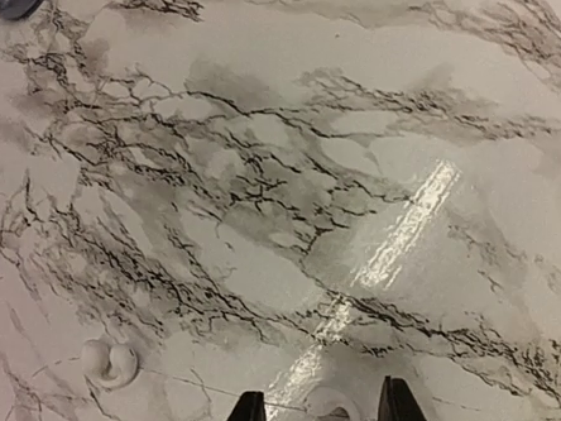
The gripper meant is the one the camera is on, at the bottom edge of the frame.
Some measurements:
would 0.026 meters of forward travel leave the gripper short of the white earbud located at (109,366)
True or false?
True.
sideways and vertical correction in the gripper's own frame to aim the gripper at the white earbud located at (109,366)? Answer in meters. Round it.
0.09 to the left / 0.06 down
